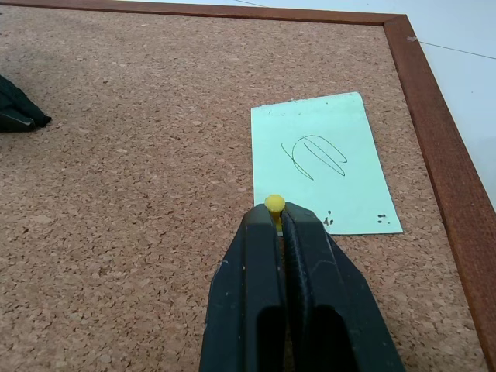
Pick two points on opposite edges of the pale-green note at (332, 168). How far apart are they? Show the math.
Physical size ≈ 5.2 cm
Opposite edges: (252, 180), (379, 162)
Size in the image = √((379 − 252)² + (180 − 162)²) = 128 px
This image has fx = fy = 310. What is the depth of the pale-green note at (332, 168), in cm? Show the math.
Distance = focal length × physical size / size in the image = 310 × 5.2 / 128 = 12.6 cm
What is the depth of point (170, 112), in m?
0.147
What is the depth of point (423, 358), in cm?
7.8
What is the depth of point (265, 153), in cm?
12.7
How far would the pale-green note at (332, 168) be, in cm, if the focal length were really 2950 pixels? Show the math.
Distance = focal length × physical size / size in the image = 2950 × 5.2 / 128 = 119.8 cm
